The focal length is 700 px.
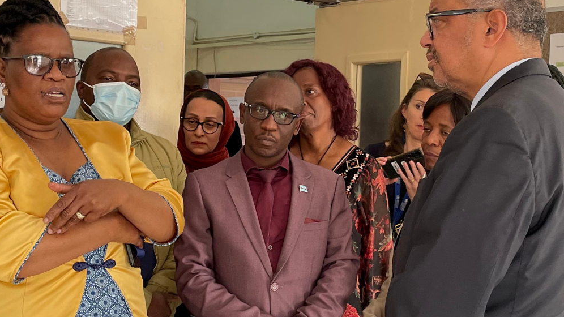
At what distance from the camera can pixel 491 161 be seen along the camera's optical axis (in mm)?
1372

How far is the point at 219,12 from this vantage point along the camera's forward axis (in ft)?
27.6

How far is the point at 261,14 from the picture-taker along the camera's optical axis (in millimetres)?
8037

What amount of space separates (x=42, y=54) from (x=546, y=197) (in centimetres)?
114

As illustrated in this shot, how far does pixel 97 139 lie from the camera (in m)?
1.76

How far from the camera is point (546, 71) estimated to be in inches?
60.5

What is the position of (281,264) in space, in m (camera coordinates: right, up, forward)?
(0.00, -0.34, 2.26)

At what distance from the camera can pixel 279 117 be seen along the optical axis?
2.44 metres

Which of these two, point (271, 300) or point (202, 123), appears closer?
point (271, 300)

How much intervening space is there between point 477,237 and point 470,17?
1.67ft

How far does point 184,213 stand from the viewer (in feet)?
7.78

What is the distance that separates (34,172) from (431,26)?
0.97m

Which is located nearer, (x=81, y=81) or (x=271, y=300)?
(x=271, y=300)

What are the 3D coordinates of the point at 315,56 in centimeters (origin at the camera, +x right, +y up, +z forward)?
(23, 71, 496)

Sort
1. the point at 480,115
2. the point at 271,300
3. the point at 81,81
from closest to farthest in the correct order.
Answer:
the point at 480,115 → the point at 271,300 → the point at 81,81

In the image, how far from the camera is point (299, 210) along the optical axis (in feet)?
7.65

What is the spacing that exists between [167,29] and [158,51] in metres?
0.15

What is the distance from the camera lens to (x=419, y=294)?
139 cm

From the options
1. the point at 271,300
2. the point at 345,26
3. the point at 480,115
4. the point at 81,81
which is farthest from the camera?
the point at 345,26

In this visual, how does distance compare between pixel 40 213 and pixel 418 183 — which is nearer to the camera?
pixel 40 213

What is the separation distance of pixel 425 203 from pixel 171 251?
4.78ft

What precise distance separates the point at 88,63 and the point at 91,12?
3.09ft

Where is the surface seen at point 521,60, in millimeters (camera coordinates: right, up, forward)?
(510, 209, 1565)
